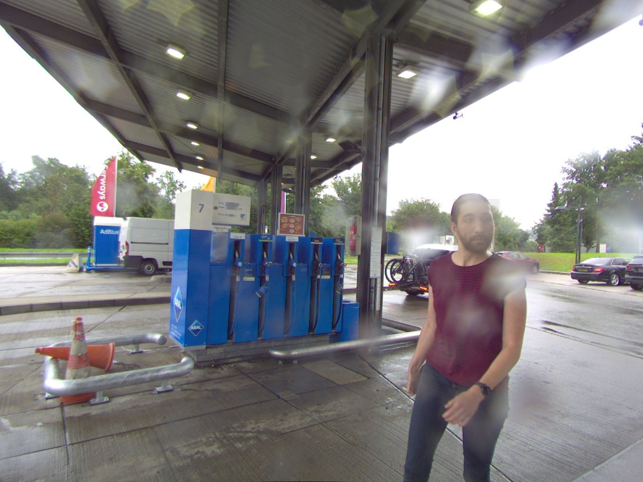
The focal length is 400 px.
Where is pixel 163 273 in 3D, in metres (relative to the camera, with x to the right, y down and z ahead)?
(-1.83, 0.36, 4.49)

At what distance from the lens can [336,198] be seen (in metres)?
65.3

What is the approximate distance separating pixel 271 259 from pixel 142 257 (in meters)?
13.6

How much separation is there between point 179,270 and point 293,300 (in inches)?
61.3

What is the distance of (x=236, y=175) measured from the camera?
25.5 meters

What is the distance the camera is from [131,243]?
16.5 metres

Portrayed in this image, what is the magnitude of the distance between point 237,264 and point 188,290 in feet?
2.16

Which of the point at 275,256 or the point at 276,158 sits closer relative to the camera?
the point at 275,256

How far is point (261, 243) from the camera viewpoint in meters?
5.10

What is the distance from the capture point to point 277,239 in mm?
5340

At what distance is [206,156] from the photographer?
21130 millimetres

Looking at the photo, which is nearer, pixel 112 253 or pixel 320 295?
pixel 320 295

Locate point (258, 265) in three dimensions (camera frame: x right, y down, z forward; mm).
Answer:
(-821, 305, 5121)

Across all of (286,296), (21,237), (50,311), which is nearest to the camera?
(286,296)

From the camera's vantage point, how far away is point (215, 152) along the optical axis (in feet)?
58.6

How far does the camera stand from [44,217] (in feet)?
119

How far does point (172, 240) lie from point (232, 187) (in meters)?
46.2

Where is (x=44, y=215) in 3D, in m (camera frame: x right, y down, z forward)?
(-26.37, -2.30, 36.51)

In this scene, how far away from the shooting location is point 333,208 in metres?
65.0

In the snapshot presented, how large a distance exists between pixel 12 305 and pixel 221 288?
5655 millimetres

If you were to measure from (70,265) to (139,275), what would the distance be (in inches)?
182

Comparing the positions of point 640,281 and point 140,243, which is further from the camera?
point 640,281

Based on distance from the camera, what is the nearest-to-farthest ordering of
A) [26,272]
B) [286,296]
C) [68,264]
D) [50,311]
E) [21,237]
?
[286,296], [50,311], [26,272], [68,264], [21,237]
